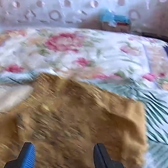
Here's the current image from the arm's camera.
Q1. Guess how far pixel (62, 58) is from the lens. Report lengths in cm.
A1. roughly 85.8 cm

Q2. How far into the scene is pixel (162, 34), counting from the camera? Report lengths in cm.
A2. roughly 169.8 cm

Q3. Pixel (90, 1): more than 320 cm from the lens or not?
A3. no

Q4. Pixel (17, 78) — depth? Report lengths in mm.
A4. roughly 271 mm

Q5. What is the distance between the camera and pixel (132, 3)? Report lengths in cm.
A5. roughly 159.1 cm

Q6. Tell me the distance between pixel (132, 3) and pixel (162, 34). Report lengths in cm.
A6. roughly 48.0 cm

